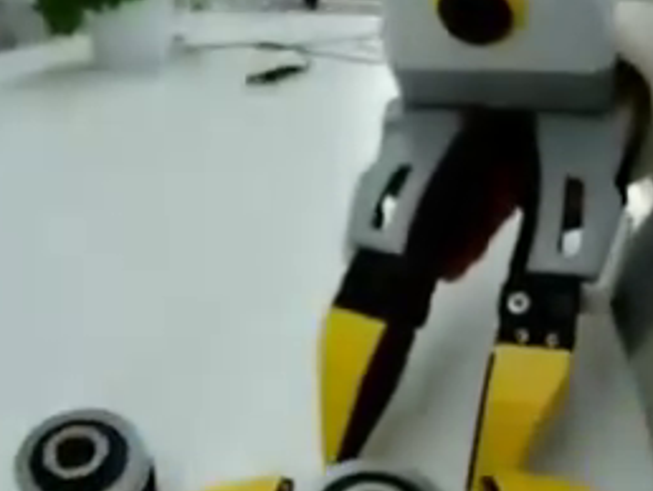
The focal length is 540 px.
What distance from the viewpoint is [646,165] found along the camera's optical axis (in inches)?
7.84

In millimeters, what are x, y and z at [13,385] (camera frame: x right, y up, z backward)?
(-122, -54, -178)

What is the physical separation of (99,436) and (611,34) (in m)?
0.193

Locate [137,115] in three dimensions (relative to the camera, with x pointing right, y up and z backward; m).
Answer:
(-0.195, 0.131, -0.517)

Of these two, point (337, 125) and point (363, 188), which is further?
point (337, 125)

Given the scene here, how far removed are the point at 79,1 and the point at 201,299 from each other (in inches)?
25.64

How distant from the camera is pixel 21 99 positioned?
60.0 cm

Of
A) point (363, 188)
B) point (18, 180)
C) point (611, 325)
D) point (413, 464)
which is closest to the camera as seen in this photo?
point (413, 464)

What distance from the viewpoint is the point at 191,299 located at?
237 millimetres

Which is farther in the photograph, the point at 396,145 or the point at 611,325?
the point at 611,325

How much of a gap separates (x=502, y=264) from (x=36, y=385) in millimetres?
228

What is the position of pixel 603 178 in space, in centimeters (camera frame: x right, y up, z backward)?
(8.3, 2.0, -14.7)

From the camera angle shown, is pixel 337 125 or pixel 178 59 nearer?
pixel 337 125

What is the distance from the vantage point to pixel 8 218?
302 mm

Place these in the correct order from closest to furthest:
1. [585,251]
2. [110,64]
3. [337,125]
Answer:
1. [585,251]
2. [337,125]
3. [110,64]

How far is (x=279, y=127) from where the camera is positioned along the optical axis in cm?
48.0

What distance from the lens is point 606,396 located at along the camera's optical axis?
0.183 meters

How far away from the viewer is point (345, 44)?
1024 millimetres

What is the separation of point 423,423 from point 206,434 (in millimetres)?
73

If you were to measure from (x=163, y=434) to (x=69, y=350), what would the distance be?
63 millimetres

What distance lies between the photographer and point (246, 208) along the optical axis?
324 mm

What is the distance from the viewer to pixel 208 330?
0.715 ft

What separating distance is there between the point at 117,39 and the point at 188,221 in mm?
571
